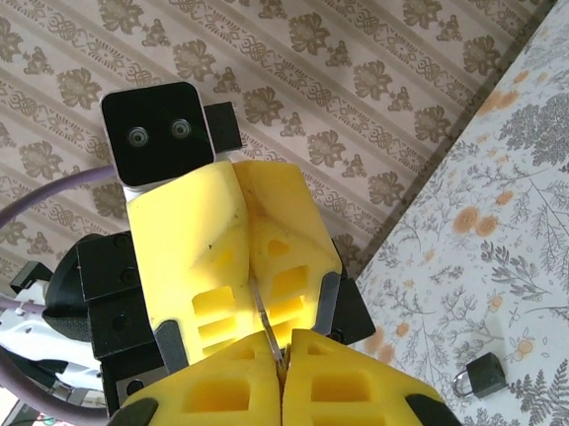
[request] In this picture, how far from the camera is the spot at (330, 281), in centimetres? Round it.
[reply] Approximately 10 centimetres.
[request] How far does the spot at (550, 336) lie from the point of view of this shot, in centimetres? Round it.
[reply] Approximately 33 centimetres.
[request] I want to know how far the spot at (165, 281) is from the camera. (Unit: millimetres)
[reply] Approximately 87 millimetres.
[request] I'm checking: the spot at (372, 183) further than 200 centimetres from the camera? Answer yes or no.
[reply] No.
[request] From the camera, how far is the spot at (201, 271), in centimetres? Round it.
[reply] Approximately 8 centimetres.
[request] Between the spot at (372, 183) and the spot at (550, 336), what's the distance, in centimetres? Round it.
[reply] Approximately 42 centimetres.
